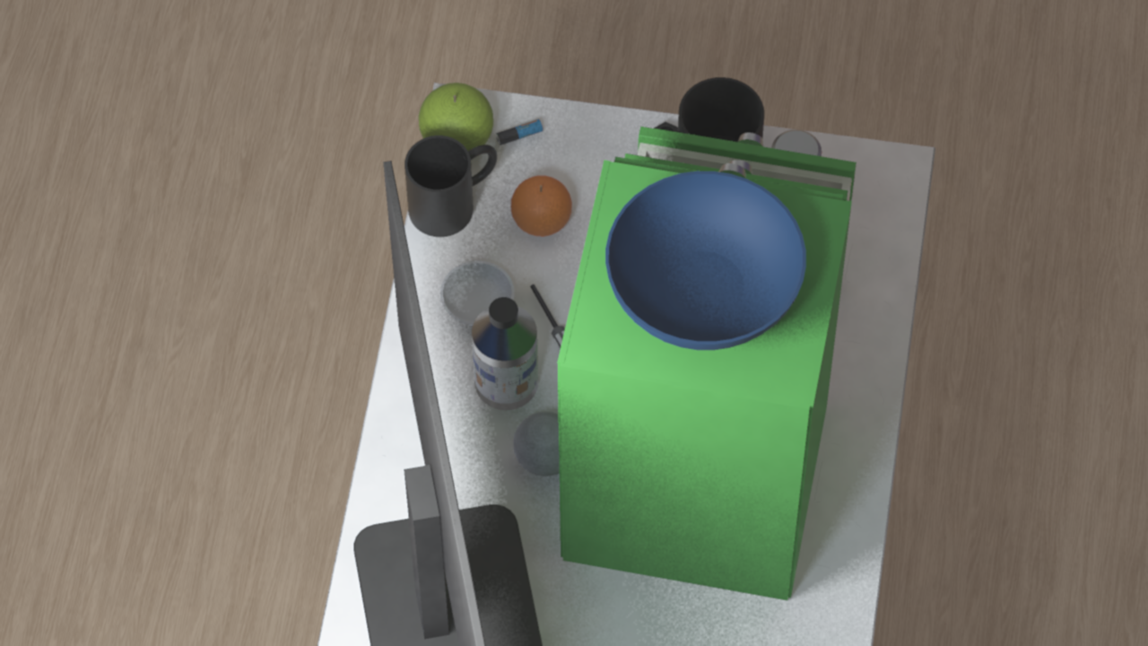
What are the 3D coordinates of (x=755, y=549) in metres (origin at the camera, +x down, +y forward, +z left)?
(0.224, 3.598, -0.179)

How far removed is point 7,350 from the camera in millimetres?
4594

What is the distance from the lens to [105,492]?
449.6 centimetres

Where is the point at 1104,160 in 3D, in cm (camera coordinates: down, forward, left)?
(-21.1, 472.6, -68.8)

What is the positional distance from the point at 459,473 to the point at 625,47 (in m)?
1.193

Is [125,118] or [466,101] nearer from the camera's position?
[466,101]

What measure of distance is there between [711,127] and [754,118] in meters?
0.071

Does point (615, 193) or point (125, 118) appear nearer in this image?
point (615, 193)

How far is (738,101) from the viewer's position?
12.746ft

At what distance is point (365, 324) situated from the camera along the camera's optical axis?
4611 millimetres

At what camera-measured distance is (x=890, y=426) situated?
3782 mm

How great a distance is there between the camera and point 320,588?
4.431m

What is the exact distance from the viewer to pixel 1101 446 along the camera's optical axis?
14.837 feet

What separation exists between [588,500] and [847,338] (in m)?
0.407

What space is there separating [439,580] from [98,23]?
60.21 inches

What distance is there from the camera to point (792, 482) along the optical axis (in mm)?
3457

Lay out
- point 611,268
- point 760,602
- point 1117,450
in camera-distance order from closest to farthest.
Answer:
point 611,268
point 760,602
point 1117,450
